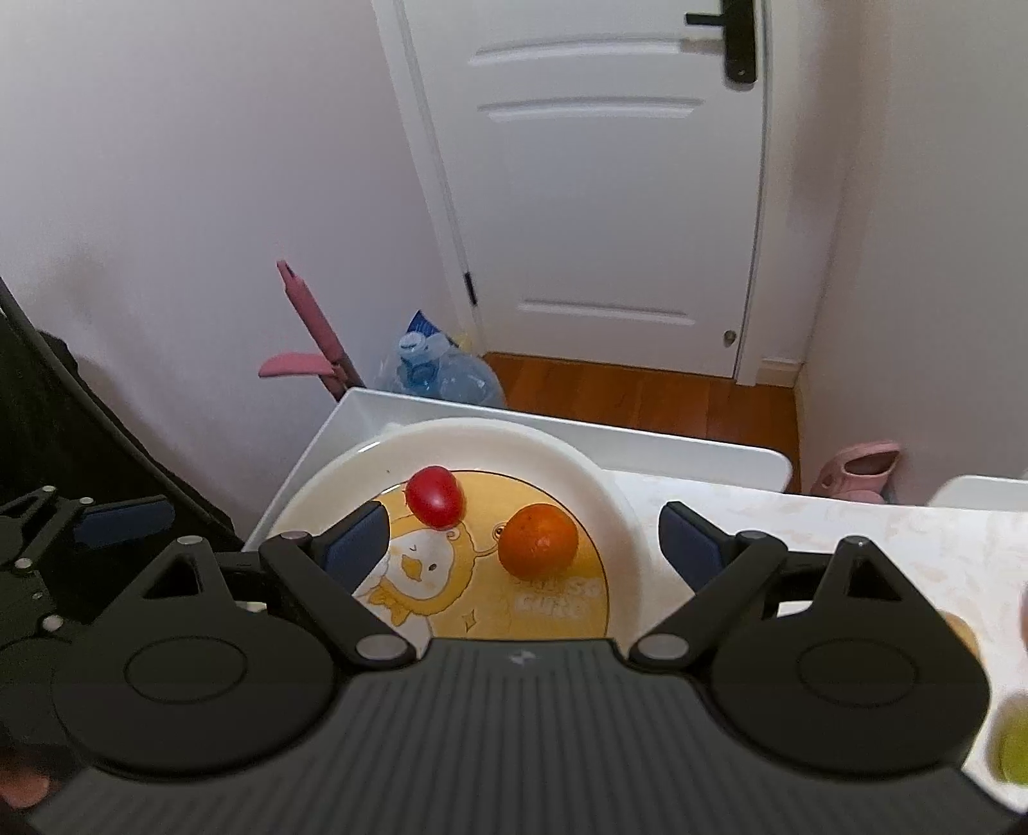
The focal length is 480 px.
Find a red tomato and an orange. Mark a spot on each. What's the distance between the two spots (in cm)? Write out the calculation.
Red tomato: pixel (435, 496), depth ≈ 24.5 cm
Orange: pixel (538, 538), depth ≈ 21.2 cm
Offset in the image plane ≈ 5.4 cm
Depth offset = 24.5 - 21.2 = 3.3 cm
Straight-line distance = √(offset in the image plane² + depth offset²) = √(5.4² + 3.3²) = 6.3 cm
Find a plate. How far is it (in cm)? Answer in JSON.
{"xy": [604, 508], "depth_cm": 22.7}
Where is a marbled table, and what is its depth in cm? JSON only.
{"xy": [910, 552], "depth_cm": 19.4}
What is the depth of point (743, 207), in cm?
91.4
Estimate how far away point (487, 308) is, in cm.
138.6
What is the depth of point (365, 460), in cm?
26.7
